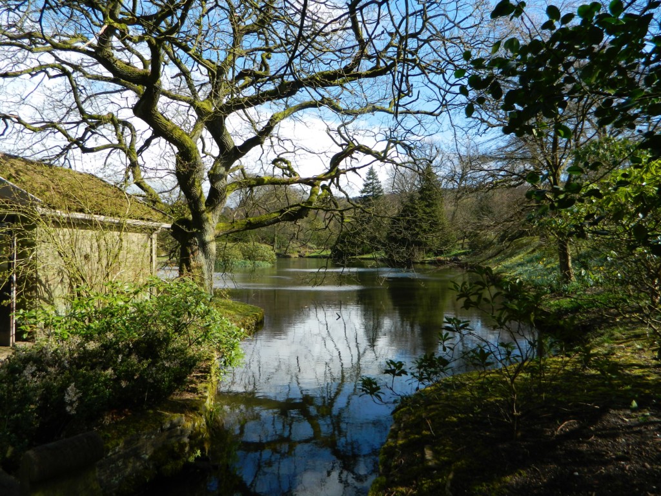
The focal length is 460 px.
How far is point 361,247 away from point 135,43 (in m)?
6.78

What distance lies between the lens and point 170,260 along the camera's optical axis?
12617mm

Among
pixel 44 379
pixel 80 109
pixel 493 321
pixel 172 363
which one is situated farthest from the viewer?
pixel 493 321

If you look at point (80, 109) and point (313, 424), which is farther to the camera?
point (80, 109)

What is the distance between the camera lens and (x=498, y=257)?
977 inches

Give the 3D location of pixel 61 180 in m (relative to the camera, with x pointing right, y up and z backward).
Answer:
(-4.98, 1.25, -8.47)

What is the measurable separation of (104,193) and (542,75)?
30.4ft

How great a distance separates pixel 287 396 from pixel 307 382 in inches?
34.0

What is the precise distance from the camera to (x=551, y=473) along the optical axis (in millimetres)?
3410

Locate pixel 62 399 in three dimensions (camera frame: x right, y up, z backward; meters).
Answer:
(-2.45, -1.39, -4.18)

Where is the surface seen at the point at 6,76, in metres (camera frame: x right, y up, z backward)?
(-6.61, 3.50, -9.33)

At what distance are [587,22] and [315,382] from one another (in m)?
7.43

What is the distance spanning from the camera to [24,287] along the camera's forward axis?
828 centimetres

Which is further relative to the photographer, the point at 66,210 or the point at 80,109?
the point at 80,109

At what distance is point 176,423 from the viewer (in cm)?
496

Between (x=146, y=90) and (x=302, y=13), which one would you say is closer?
(x=302, y=13)

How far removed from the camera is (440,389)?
19.2ft

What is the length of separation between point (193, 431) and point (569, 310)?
9259 millimetres

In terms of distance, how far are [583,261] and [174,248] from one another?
403 inches

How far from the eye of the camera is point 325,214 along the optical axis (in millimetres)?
13273

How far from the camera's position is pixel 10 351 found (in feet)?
26.5

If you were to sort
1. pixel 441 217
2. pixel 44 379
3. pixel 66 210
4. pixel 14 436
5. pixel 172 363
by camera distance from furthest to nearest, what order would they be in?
pixel 441 217 → pixel 66 210 → pixel 172 363 → pixel 44 379 → pixel 14 436

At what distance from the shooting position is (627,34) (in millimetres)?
2047
